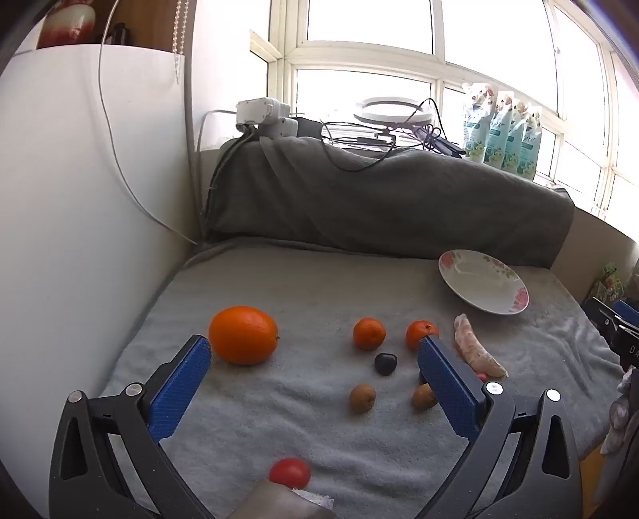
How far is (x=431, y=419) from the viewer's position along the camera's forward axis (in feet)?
0.600

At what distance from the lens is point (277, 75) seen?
2.729 feet

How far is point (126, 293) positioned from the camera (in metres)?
0.263

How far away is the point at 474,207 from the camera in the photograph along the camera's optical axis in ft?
1.207

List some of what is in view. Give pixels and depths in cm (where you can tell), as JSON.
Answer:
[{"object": "red cherry tomato", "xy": [290, 473], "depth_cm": 13.1}, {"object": "dark plum", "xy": [385, 363], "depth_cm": 23.4}, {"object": "grey towel", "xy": [303, 287], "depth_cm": 35.8}, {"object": "large orange", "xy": [243, 335], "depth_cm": 22.3}, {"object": "white panel", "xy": [80, 199]}]

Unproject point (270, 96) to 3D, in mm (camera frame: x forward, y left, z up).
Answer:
(873, 192, 737)

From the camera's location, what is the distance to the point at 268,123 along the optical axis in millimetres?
371

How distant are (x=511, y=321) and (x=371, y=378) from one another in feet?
0.837

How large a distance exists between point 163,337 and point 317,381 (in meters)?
0.201

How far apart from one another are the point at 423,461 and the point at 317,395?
123 millimetres

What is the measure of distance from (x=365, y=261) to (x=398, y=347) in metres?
0.186

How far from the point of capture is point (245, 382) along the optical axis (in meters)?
0.222

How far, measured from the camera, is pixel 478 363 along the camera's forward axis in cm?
22.1

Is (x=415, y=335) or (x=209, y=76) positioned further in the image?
(x=209, y=76)

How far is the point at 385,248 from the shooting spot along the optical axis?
0.428 m

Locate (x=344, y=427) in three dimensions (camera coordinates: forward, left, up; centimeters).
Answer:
(18.5, -2.7, -14.6)

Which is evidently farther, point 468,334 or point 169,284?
point 169,284

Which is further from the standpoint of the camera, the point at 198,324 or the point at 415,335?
the point at 198,324
